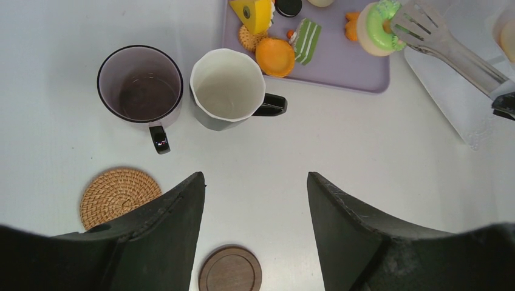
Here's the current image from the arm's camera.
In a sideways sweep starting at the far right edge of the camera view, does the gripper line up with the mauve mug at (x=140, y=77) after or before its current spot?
After.
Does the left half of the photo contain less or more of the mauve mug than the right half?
More.
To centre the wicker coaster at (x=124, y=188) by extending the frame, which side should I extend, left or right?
Left.
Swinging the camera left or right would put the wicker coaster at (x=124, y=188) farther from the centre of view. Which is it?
Right.
